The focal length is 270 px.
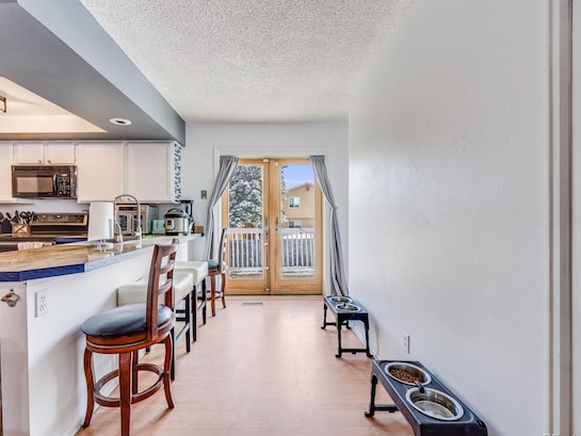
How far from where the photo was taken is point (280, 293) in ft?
13.9

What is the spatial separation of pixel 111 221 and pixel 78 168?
237 centimetres

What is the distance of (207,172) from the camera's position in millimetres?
4060

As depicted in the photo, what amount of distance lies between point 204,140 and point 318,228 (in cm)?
224

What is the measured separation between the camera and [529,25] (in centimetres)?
103

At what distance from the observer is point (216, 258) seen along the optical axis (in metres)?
3.99

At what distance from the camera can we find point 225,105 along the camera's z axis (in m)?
3.41

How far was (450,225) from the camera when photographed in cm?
144

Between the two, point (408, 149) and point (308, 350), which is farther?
point (308, 350)

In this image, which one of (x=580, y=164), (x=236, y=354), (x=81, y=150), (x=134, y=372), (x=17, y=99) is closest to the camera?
(x=580, y=164)

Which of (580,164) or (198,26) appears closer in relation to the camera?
(580,164)

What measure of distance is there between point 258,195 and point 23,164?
3.27 m

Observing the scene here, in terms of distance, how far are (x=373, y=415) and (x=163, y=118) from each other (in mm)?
3508

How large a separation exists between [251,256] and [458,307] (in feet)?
10.7

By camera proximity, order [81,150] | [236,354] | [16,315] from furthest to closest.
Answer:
[81,150] > [236,354] > [16,315]

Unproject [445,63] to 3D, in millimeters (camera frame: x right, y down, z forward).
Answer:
(805, -813, 1495)

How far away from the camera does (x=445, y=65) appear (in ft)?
4.91

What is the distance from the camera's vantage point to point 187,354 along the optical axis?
7.75 feet

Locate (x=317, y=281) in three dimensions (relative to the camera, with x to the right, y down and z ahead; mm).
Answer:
(401, 1017, 4303)

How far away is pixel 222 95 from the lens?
10.3 feet

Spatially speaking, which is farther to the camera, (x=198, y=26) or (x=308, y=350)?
(x=308, y=350)

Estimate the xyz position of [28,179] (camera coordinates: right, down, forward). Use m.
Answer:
(-3.55, -0.52, 3.38)

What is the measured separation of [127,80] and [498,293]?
2997 millimetres
